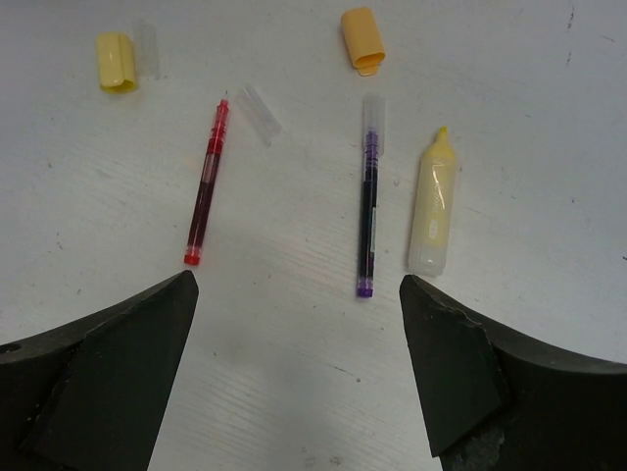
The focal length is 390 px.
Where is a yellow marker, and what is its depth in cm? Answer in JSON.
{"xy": [438, 162], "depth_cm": 25.4}
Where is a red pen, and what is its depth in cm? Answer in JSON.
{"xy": [218, 131], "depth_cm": 25.8}
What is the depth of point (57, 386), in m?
0.070
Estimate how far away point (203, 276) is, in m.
0.246
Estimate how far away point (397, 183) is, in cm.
26.3
